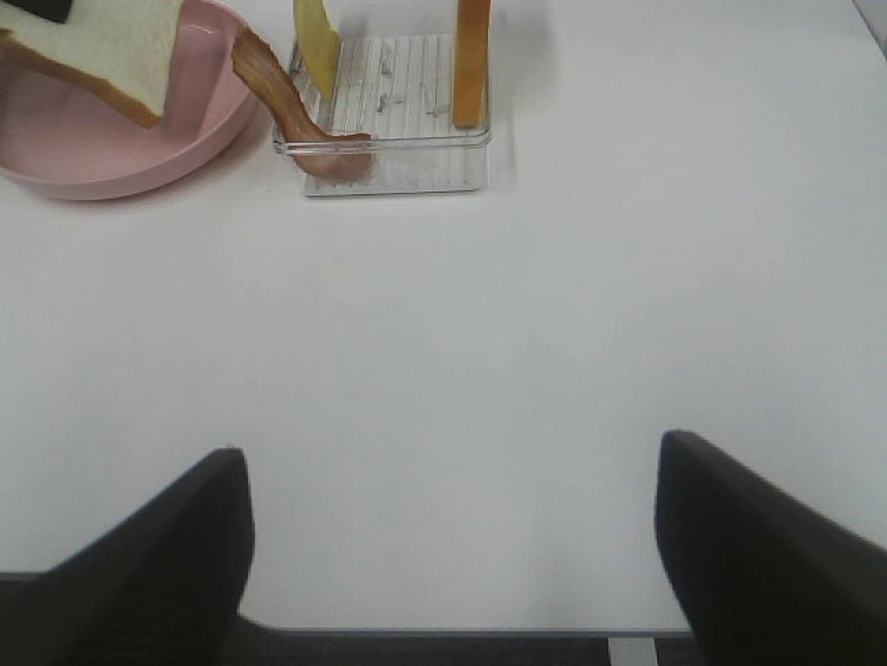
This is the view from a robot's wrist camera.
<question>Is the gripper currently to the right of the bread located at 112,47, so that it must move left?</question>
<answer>yes</answer>
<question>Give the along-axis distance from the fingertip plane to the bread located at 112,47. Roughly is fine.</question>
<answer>36 cm from the fingertips.</answer>
